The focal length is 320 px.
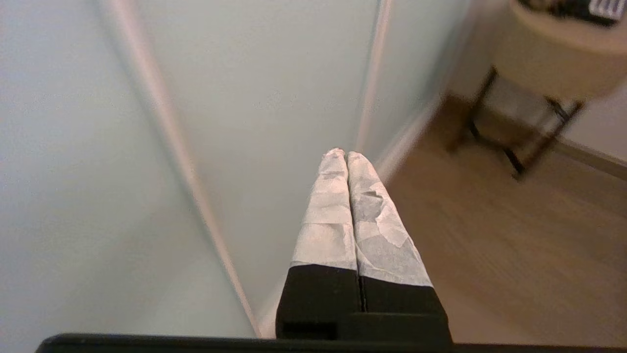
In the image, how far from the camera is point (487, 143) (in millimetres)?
1512
